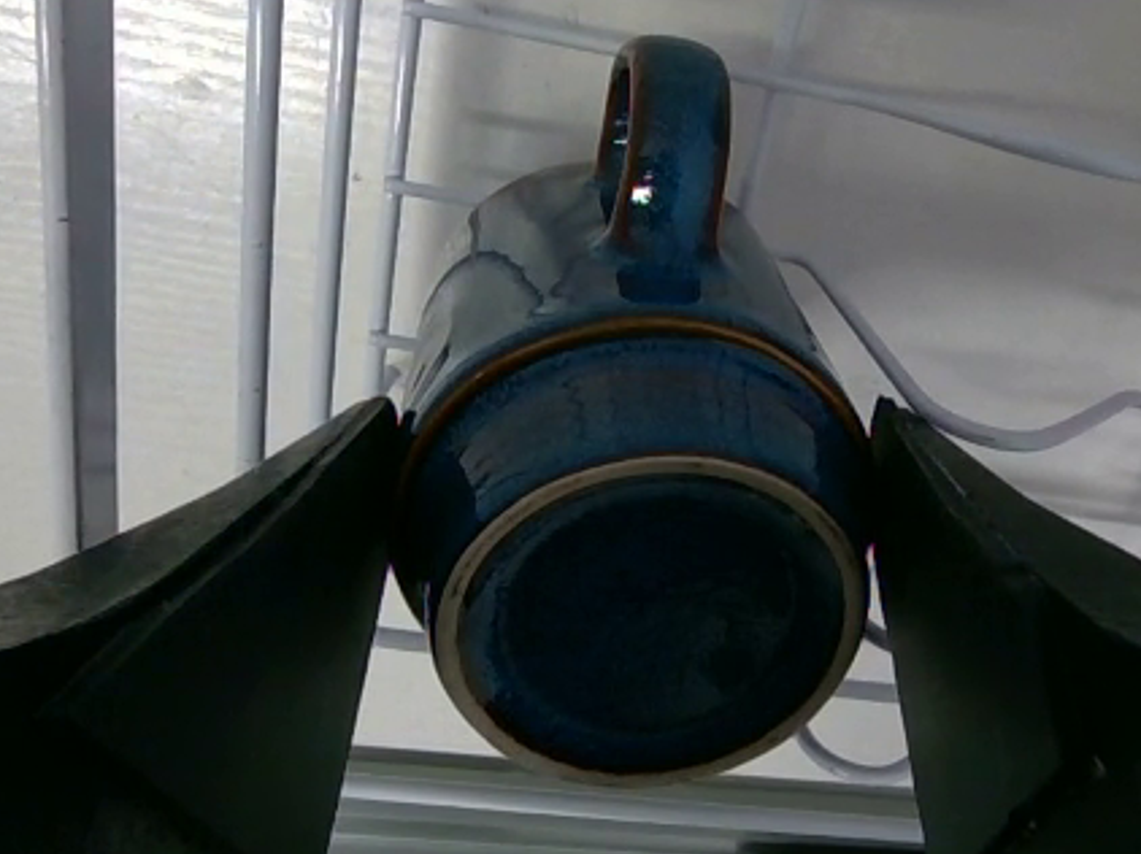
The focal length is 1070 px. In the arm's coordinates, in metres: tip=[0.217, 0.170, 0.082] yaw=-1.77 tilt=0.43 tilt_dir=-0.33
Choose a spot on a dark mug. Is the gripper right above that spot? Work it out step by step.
Dark mug: pixel (628, 555)
Where the gripper would land: (632, 431)
Gap right in the picture ≈ -0.001 m
Gap up in the picture ≈ 0.006 m (measured parallel to the ground, though from here the point appears below the landing spot)
Picture right, in the arm's axes = (cos(yaw), sin(yaw)) = (cos(-1.77), sin(-1.77)) = (-0.198, -0.980)
Picture up, in the arm's axes = (-sin(yaw), cos(yaw)) = (0.980, -0.198)
Move = gap right × picture right + gap up × picture up = -0.001 × (-0.198, -0.980) + 0.006 × (0.980, -0.198) = (0.006, 0.000) m
Goal = tip + move = (0.217, 0.170) + (0.006, 0.000) = (0.223, 0.170) m
Distance to move = √(0.006² + 0.000²) = 0.006 m
Lined up (within 0.02 m)? 0.006 < 0.02, so yes
